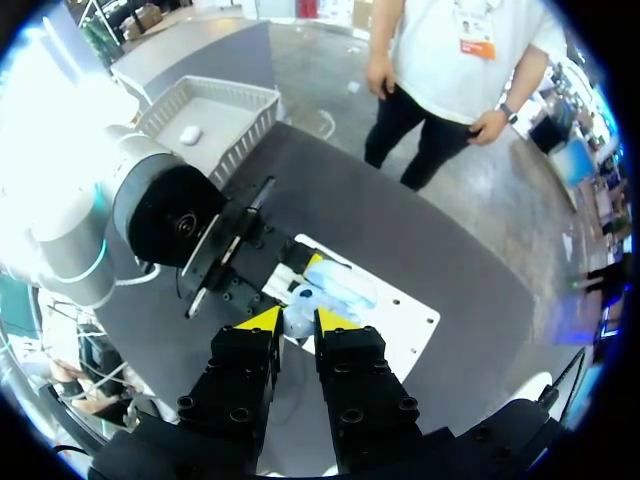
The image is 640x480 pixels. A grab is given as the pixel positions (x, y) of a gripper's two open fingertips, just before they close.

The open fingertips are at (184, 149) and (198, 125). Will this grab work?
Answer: Yes

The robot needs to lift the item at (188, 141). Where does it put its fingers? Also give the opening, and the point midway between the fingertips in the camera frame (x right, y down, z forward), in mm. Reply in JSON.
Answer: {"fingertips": [[179, 147], [204, 127]], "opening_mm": 75, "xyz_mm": [-273, -228, 411]}

